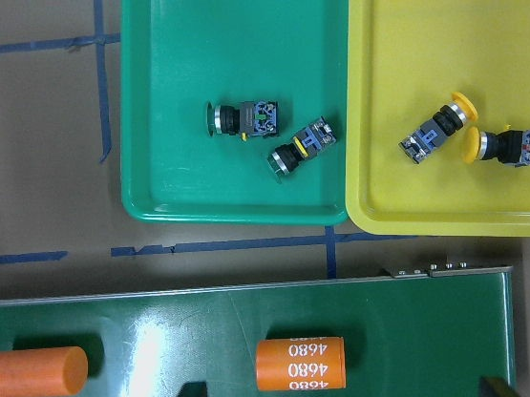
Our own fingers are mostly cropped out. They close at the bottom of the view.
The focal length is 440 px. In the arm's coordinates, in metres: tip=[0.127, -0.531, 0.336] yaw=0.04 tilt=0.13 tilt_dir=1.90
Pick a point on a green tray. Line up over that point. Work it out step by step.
Green tray: pixel (192, 52)
Going straight down, the gripper lands at: (331, 291)
Gap right in the picture ≈ -0.147 m
Gap up in the picture ≈ 0.258 m
Picture right, in the arm's axes = (cos(yaw), sin(yaw)) = (cos(0.04), sin(0.04)) = (0.999, 0.040)
Picture up, in the arm's axes = (-sin(yaw), cos(yaw)) = (-0.040, 0.999)
Move = gap right × picture right + gap up × picture up = -0.147 × (0.999, 0.040) + 0.258 × (-0.040, 0.999) = (-0.157, 0.252) m
Goal = tip + move = (0.127, -0.531) + (-0.157, 0.252) = (-0.030, -0.279) m
Length of the move = √((-0.157)² + 0.252²) = 0.297 m
Lined up before the move (within 0.02 m)? 0.297 ≥ 0.02, so no
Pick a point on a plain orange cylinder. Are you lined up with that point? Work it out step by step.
Plain orange cylinder: pixel (41, 372)
Going straight down, the gripper lands at: (331, 291)
Gap right in the picture ≈ -0.272 m
Gap up in the picture ≈ -0.068 m
Picture right, in the arm's axes = (cos(yaw), sin(yaw)) = (cos(0.04), sin(0.04)) = (0.999, 0.040)
Picture up, in the arm's axes = (-sin(yaw), cos(yaw)) = (-0.040, 0.999)
Move = gap right × picture right + gap up × picture up = -0.272 × (0.999, 0.040) + (-0.068) × (-0.040, 0.999) = (-0.269, -0.079) m
Goal = tip + move = (0.127, -0.531) + (-0.269, -0.079) = (-0.142, -0.610) m
Length of the move = √((-0.269)² + (-0.079)²) = 0.280 m
Lined up (within 0.02 m)? 0.280 ≥ 0.02, so no
